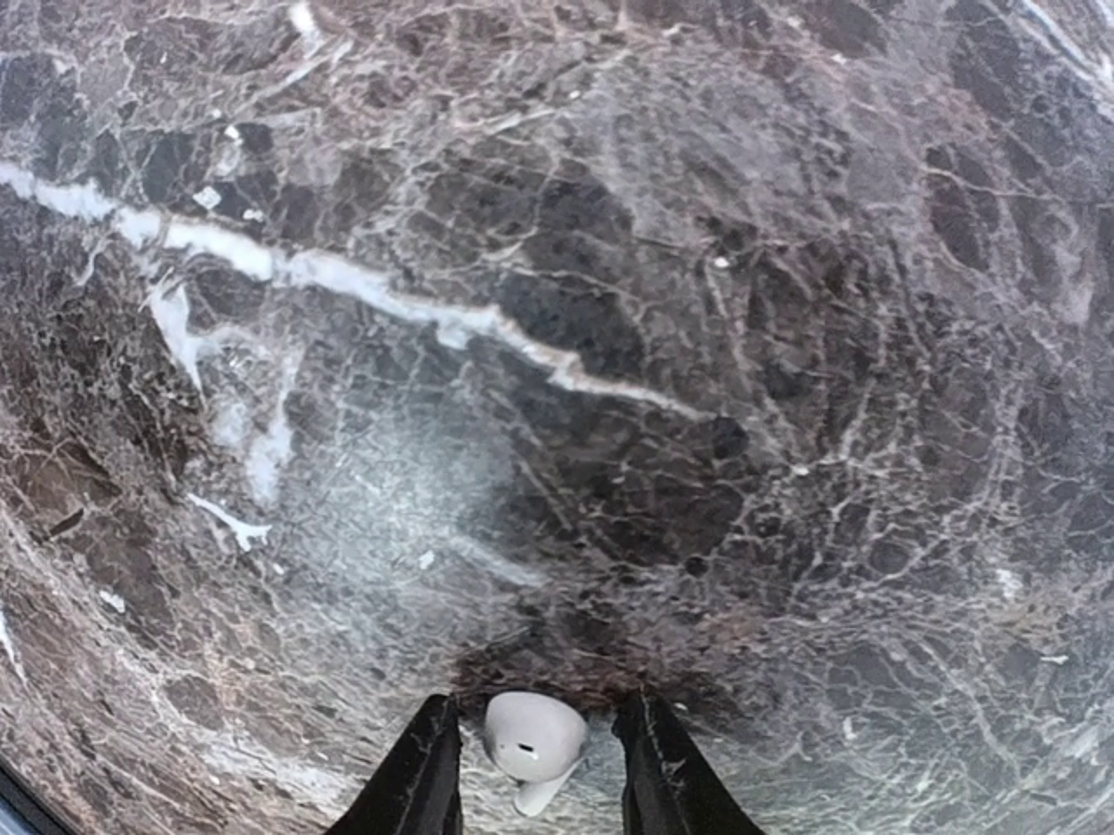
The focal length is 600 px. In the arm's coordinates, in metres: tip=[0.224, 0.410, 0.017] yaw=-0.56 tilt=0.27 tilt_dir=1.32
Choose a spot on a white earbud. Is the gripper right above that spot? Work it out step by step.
White earbud: at (535, 734)
Spot straight below the gripper: (542, 721)
Error right in the picture ~ 0.000 m
Error up in the picture ~ 0.004 m
Picture right, in the arm's axes = (cos(yaw), sin(yaw)) = (cos(-0.56), sin(-0.56)) = (0.847, -0.531)
Picture up, in the arm's axes = (-sin(yaw), cos(yaw)) = (0.531, 0.847)
Move = error right * picture right + error up * picture up = 0.000 * (0.847, -0.531) + 0.004 * (0.531, 0.847) = (0.002, 0.003) m
Goal = tip + move = (0.224, 0.410) + (0.002, 0.003) = (0.226, 0.413) m
Length of the move = sqrt(0.002**2 + 0.003**2) = 0.004 m
Lined up (within 0.02 m)? 0.004 < 0.02, so yes
